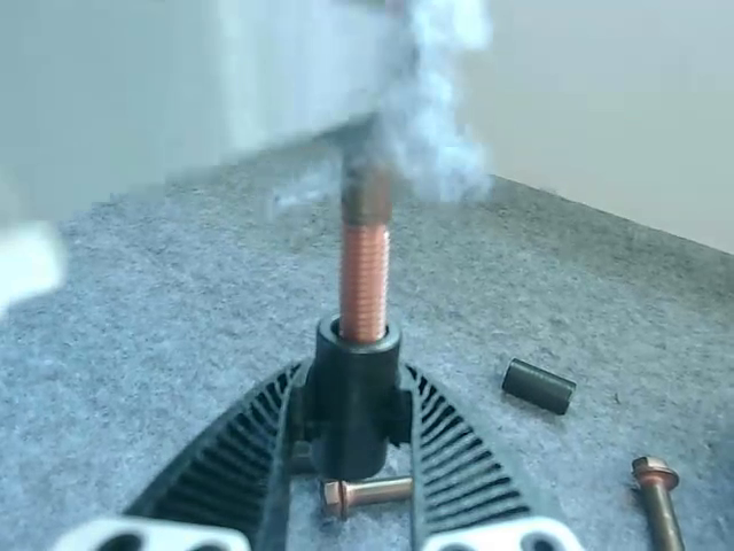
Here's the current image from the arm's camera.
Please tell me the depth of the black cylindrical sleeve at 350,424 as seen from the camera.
The black cylindrical sleeve at 350,424 sits about 0.110 m away.

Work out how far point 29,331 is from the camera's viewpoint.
I'd say 0.296 m.

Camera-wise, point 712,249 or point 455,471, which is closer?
Point 455,471 sits closer.

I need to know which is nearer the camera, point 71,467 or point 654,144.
Point 71,467.

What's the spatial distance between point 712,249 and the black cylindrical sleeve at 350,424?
approx 0.413 m

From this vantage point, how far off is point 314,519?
Roughly 0.217 m.

